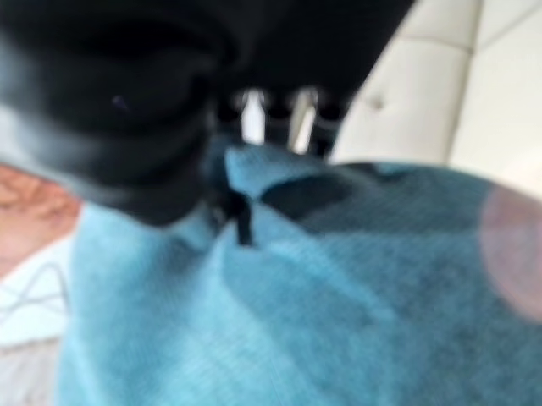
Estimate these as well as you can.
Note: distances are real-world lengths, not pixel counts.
1. Say how far point (437, 320) is from point (163, 190). Use a full sentence.
The distance from point (437, 320) to point (163, 190) is 75 millimetres.
2. Say how far point (237, 175) is from point (328, 167). Use a full sentence.
The distance from point (237, 175) to point (328, 167) is 29 millimetres.
3. Say how far point (348, 317) is from point (168, 277). Use a full sentence.
The distance from point (348, 317) to point (168, 277) is 55 millimetres.
4. Range to point (328, 167)? Use a full sentence.
By my estimate, point (328, 167) is 84 millimetres from the camera.
5. I need to know which of point (237, 175) and point (163, 190) is farther from the camera. Use a full sentence.
Of point (237, 175) and point (163, 190), the camera is farther from point (237, 175).
6. I'd like the distance from the camera to point (445, 277). Use a full sentence.
The camera sees point (445, 277) at a depth of 70 millimetres.
7. Report the depth value at point (168, 277). Use a full sentence.
The distance from the camera to point (168, 277) is 86 millimetres.
